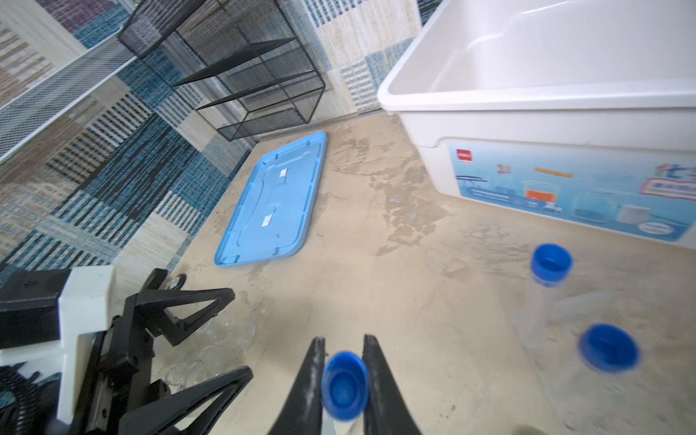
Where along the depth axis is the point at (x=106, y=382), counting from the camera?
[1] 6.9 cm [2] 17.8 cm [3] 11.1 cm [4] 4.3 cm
2
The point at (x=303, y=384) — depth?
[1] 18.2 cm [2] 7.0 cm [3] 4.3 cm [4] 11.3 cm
2
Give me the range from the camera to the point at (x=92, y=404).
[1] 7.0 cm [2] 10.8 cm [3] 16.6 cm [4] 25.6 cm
3
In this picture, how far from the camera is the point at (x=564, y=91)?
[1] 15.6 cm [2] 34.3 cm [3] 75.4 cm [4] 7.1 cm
1
